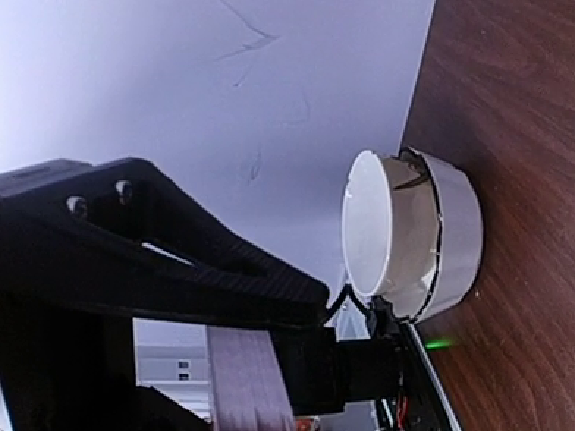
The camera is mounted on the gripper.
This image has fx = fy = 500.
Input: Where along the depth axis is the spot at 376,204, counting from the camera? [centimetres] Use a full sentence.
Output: Along the camera's viewing axis, the spot at 376,204 is 36.9 centimeters out.
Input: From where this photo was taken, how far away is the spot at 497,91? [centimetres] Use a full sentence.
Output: In camera coordinates, the spot at 497,91 has a depth of 32.9 centimeters.
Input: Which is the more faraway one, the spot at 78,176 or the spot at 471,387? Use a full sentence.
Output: Between the spot at 78,176 and the spot at 471,387, the greater distance from the camera belongs to the spot at 471,387.
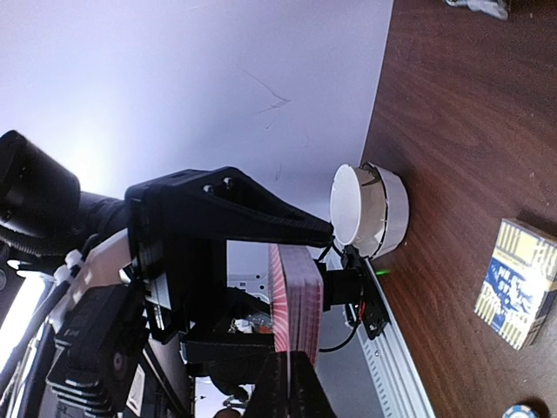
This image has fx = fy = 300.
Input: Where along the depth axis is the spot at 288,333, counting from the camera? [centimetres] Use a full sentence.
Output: Along the camera's viewing axis, the spot at 288,333 is 10.7 centimeters out.
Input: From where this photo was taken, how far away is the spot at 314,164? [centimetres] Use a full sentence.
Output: In camera coordinates, the spot at 314,164 has a depth of 59.6 centimeters.
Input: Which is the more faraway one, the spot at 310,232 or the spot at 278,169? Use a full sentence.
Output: Between the spot at 310,232 and the spot at 278,169, the greater distance from the camera belongs to the spot at 278,169.
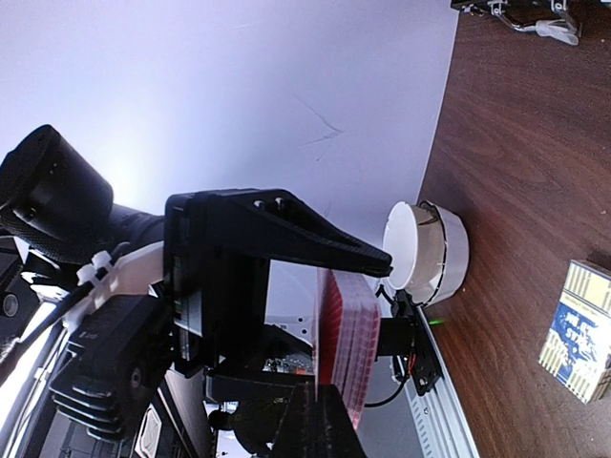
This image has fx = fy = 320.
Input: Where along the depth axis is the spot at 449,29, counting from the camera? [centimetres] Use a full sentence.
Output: Along the camera's viewing axis, the spot at 449,29 is 42.0 centimeters out.
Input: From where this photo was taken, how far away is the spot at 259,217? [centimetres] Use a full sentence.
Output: In camera coordinates, the spot at 259,217 has a depth of 13.2 centimeters.
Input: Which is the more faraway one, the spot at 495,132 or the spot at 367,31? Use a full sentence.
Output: Between the spot at 495,132 and the spot at 367,31, the greater distance from the camera belongs to the spot at 367,31.
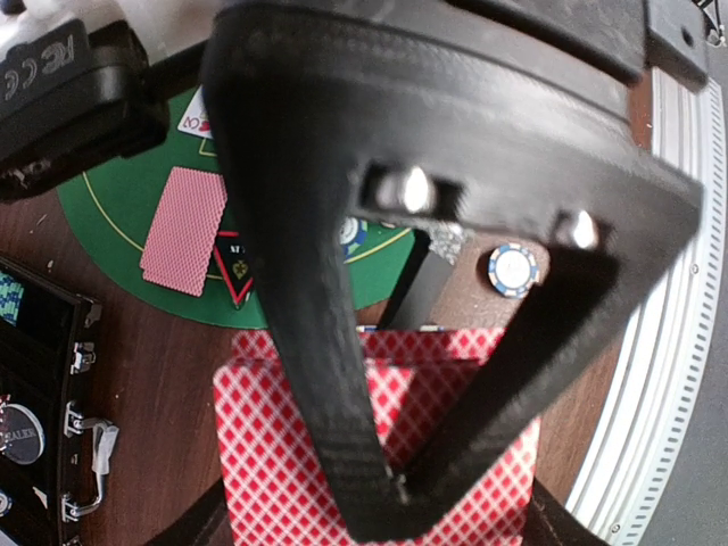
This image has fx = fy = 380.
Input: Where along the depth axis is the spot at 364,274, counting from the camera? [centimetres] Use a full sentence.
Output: Along the camera's viewing axis, the spot at 364,274 is 28.2 centimeters out.
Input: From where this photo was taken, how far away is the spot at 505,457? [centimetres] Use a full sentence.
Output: In camera coordinates, the spot at 505,457 has a depth of 6.7 centimeters.
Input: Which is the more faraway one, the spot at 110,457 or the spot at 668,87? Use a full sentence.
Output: Between the spot at 110,457 and the spot at 668,87, the greater distance from the camera belongs to the spot at 668,87.
